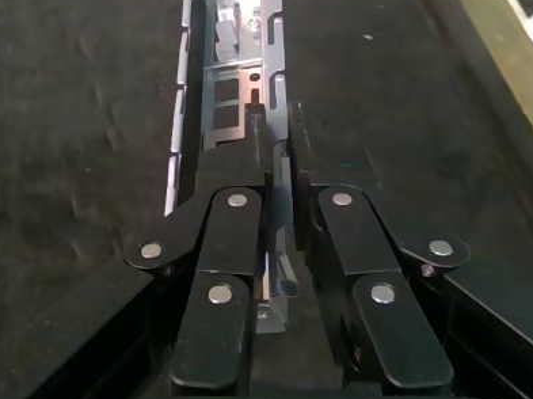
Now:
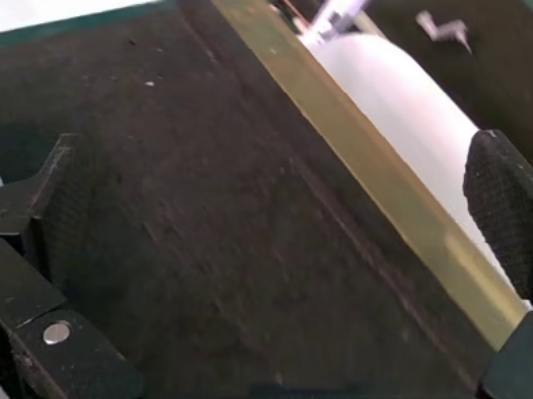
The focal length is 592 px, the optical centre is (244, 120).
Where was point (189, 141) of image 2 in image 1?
[398, 106]
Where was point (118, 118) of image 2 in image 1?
[331, 62]
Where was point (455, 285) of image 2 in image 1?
out of view
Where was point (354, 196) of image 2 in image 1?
out of view
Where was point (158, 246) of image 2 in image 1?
hidden
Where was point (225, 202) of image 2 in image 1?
[427, 180]
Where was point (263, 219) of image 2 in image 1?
[465, 210]
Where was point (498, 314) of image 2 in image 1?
out of view
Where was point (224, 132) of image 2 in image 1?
[436, 107]
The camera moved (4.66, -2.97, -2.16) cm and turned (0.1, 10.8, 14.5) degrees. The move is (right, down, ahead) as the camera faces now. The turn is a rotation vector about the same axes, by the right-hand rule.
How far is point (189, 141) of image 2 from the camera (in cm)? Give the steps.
In image 1: (398, 106)
Lens distortion: small
Corrected for the turn = (398, 106) rotated by (-0.1, -10.8, -14.5) degrees = (276, 84)
Disparity in x = 276 - 189 = 87 px
Pixels from centre = 276 - 244 = 32 px
Depth = (focal length × move right - pixels from centre × move ahead) / disparity = (592 × 4.66 - 32 × (-2.16)) / 87 = (2758.72 - (-69.12)) / 87 = 2827.84 / 87 = 32.5 cm
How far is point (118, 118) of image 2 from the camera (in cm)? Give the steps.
In image 1: (331, 62)
Lens distortion: small
Corrected for the turn = (331, 62) rotated by (-0.1, -10.8, -14.5) degrees = (203, 58)
Disparity in x = 203 - 118 = 85 px
Pixels from centre = 203 - 244 = -41 px
Depth = (focal length × move right - pixels from centre × move ahead) / disparity = (592 × 4.66 - (-41) × (-2.16)) / 85 = (2758.72 - 88.56) / 85 = 2670.16 / 85 = 31.4 cm
